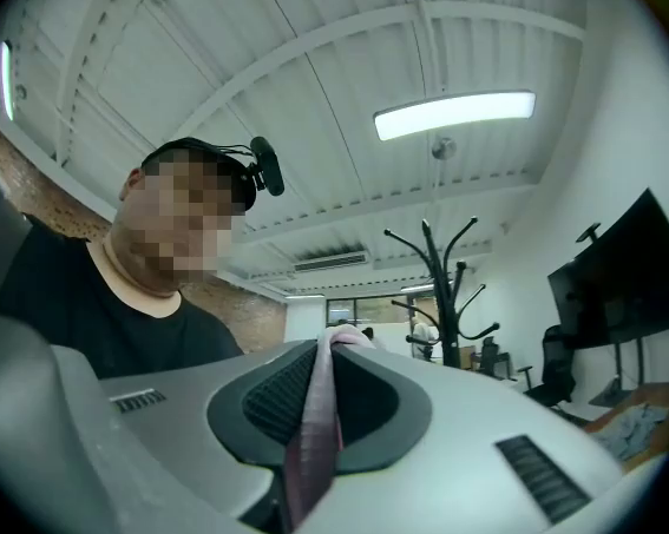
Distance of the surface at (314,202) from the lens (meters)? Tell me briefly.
About 2.11 m.
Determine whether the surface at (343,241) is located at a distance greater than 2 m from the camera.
Yep
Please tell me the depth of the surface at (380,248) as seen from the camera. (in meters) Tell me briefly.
About 3.17 m from the camera.
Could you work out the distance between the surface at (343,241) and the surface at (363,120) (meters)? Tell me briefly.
About 1.96 m apart.
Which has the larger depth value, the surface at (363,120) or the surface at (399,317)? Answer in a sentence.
The surface at (399,317) is further.
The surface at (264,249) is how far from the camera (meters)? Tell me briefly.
Roughly 3.19 m from the viewpoint.
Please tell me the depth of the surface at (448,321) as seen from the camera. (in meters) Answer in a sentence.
It's roughly 0.44 m from the lens.
